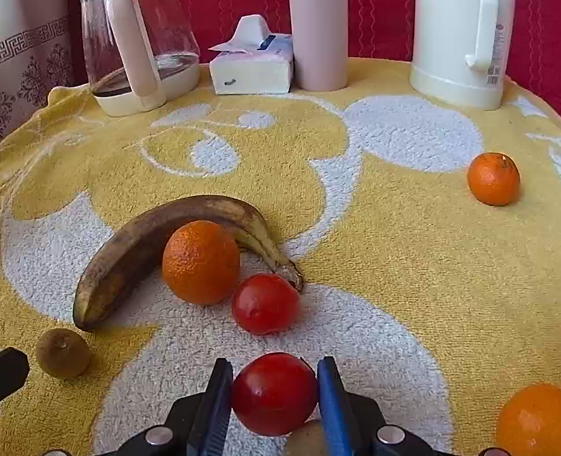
**Question:** Let me know the depth of point column 92, row 370.
**Answer:** 14.8 centimeters

**Question:** Tell which is farther away: point column 534, row 410 or point column 372, row 216.
**Answer:** point column 372, row 216

**Question:** How far is the yellow towel at column 393, row 255 beyond point column 424, row 395 as seen from the camera?
**Answer:** 6.3 centimeters

**Question:** From the camera's point of view, is point column 202, row 52 more than 200 centimeters away?
**Answer:** no

**Question:** What's the distance from my viewpoint to point column 392, row 284?
**Answer:** 17.7 centimeters

**Question:** What's the distance from my viewpoint to point column 30, row 437?
**Answer:** 11.5 centimeters

**Question:** I'm wondering how far point column 392, row 284 is from the yellow towel at column 393, row 255.
**Answer:** 2.1 centimeters

